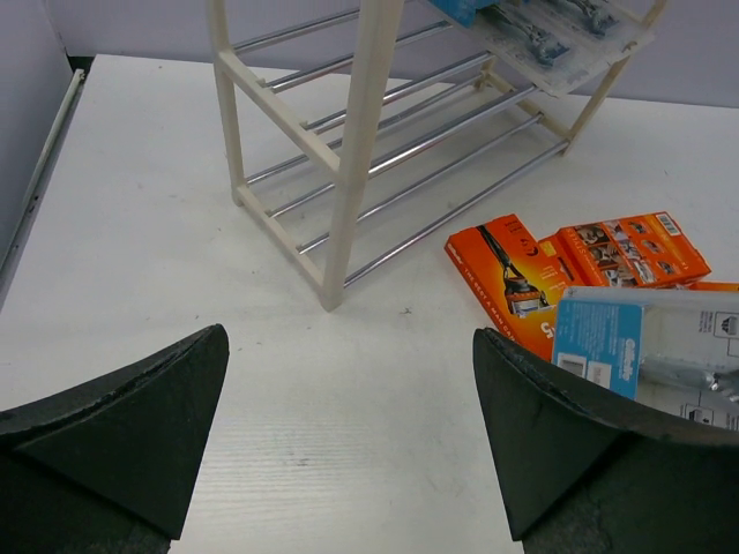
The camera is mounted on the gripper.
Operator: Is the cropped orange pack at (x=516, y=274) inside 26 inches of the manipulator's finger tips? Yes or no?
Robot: Yes.
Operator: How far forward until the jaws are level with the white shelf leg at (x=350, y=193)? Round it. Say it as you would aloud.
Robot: Seven inches.
